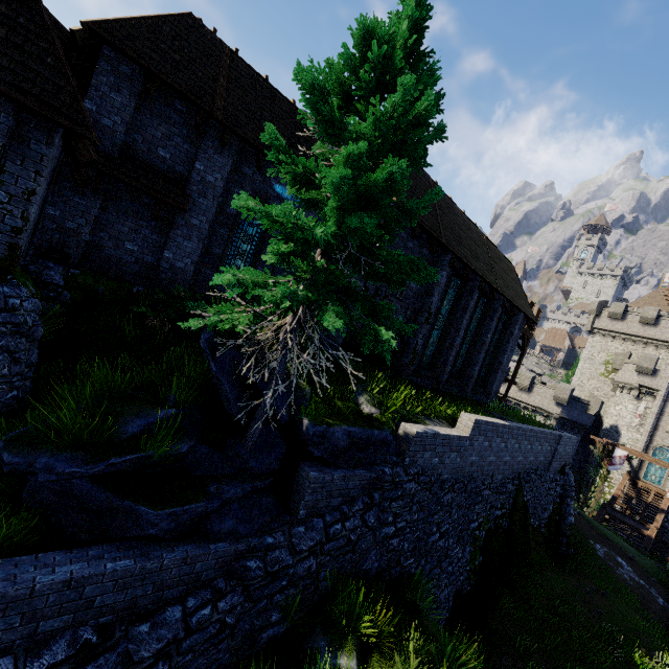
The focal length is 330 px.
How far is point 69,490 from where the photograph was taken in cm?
505

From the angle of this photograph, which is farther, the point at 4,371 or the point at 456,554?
the point at 456,554

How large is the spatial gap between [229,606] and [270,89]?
52.1ft

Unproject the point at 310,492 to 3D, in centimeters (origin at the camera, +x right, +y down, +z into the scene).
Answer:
(-47, 318, 671)

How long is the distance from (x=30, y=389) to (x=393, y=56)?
9.87 metres

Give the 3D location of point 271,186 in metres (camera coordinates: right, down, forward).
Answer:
(-2.36, -5.51, 12.46)

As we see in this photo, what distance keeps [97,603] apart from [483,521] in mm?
12362

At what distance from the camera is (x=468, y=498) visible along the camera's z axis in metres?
11.5

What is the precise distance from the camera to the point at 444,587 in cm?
1053

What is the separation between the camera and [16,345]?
6.54 m

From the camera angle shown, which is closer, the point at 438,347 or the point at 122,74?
the point at 122,74

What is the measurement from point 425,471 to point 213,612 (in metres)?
6.02

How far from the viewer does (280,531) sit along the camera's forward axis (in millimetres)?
6504

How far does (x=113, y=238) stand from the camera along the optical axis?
990 centimetres

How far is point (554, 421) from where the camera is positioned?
36969mm

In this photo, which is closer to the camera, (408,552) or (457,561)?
(408,552)

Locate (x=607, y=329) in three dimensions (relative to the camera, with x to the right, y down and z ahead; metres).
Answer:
(33.94, -0.58, 41.53)

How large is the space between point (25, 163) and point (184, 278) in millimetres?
5118

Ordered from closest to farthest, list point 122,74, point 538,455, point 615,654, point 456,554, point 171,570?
point 171,570 < point 122,74 < point 456,554 < point 615,654 < point 538,455

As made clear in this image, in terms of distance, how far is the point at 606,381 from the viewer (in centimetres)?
4069

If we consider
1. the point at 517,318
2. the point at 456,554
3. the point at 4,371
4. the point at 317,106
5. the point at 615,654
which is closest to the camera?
the point at 317,106

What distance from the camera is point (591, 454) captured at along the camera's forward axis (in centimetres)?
3909

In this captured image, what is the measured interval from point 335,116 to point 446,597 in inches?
530
